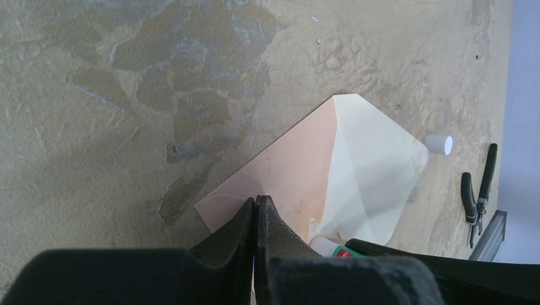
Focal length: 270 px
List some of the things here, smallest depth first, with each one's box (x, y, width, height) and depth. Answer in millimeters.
- white envelope: [195, 94, 233, 151], 205 mm
- white bottle cap: [424, 134, 29, 22], 279 mm
- black-handled pliers: [461, 144, 37, 104], 415 mm

